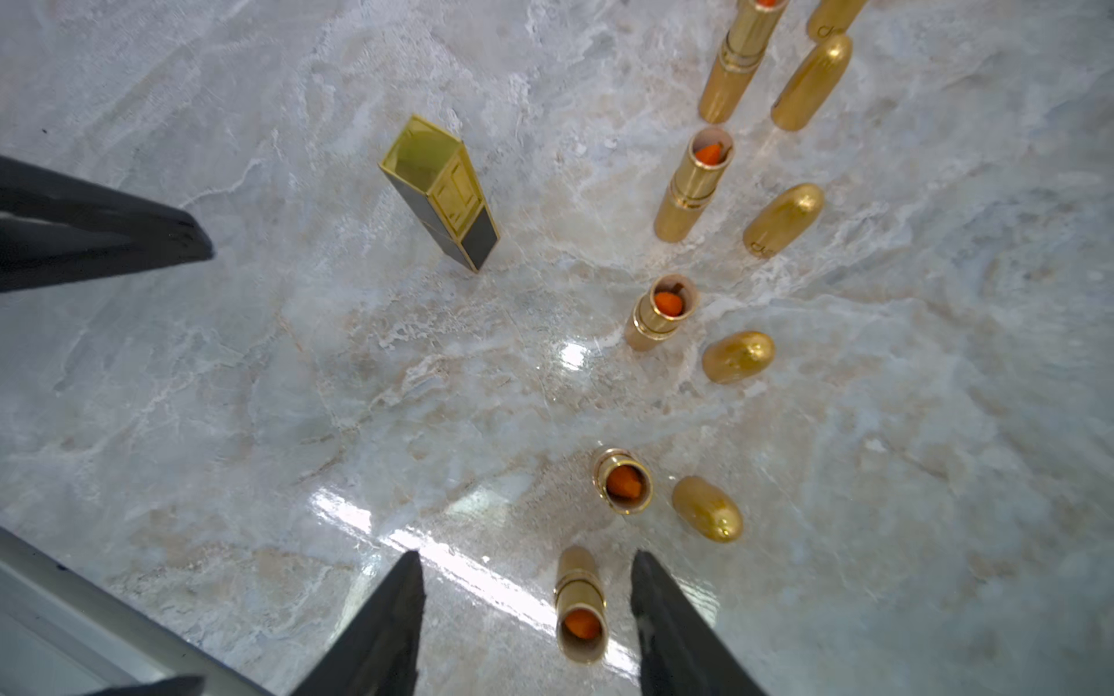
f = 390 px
the lipstick cap at (737, 356) breadth ... 1.7 cm
